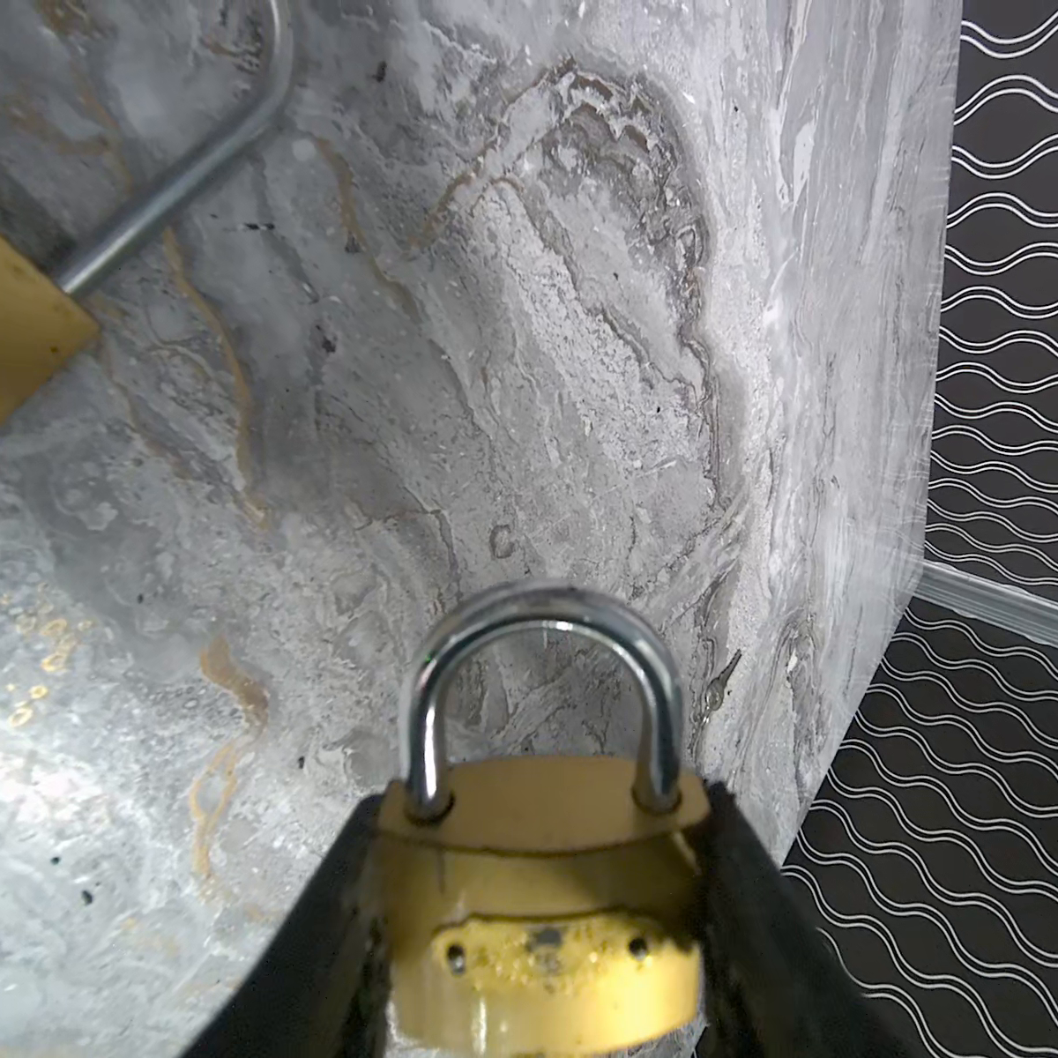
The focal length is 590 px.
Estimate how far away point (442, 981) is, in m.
0.08
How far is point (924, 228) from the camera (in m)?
0.44
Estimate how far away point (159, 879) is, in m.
0.15
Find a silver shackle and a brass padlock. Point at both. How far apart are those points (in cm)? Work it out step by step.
Silver shackle: at (529, 604), depth ≈ 7.7 cm
Brass padlock: at (535, 853), depth ≈ 7.5 cm
Offset in the image plane ≈ 2.9 cm
Depth offset = 7.7 - 7.5 = 0.2 cm
Straight-line distance = √(offset in the image plane² + depth offset²) = √(2.9² + 0.2²) = 2.9 cm
